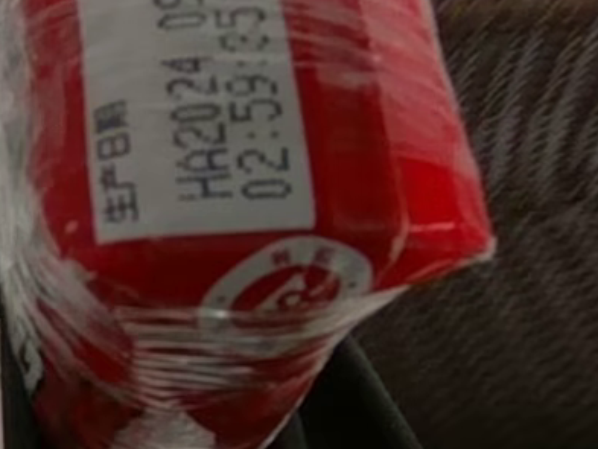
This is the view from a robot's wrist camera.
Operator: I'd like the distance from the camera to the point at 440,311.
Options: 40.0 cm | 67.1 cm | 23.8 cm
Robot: 40.0 cm
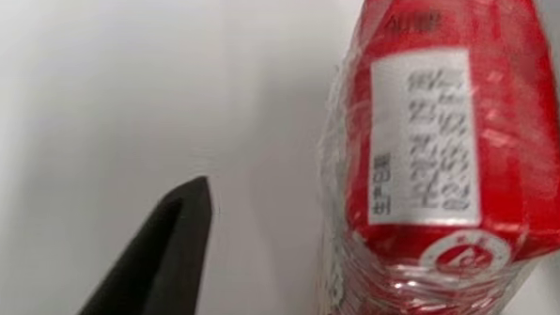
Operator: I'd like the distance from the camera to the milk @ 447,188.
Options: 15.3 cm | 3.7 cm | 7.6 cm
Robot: 7.6 cm
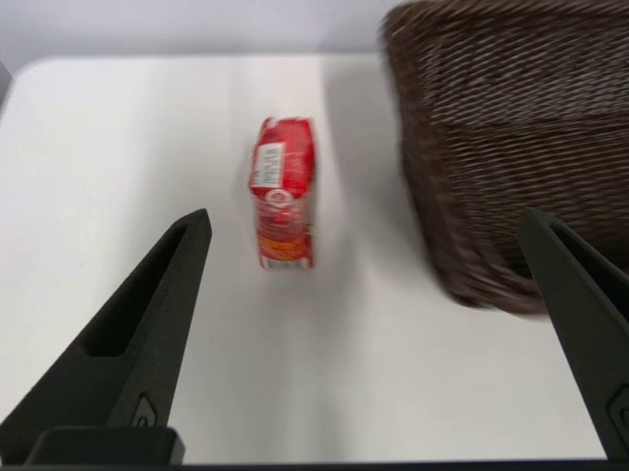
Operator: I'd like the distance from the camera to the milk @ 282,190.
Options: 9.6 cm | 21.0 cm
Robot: 21.0 cm
